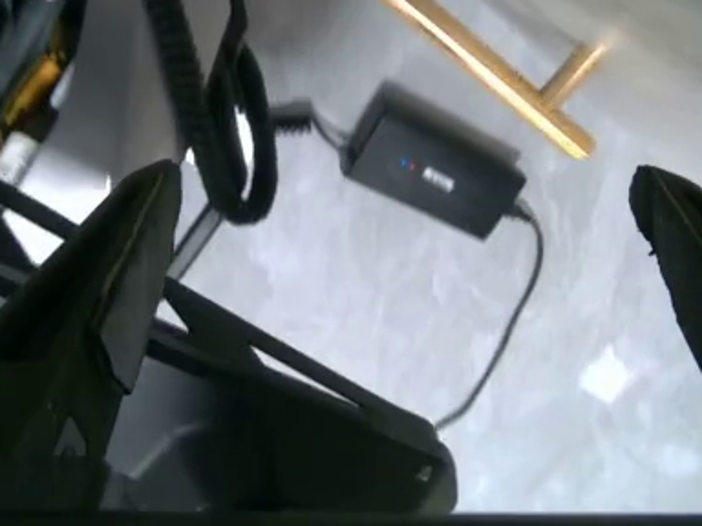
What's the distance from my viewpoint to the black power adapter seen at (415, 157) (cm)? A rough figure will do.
approximately 78 centimetres

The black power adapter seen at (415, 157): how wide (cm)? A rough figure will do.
approximately 13 centimetres

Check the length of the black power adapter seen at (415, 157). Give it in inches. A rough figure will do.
approximately 10 inches

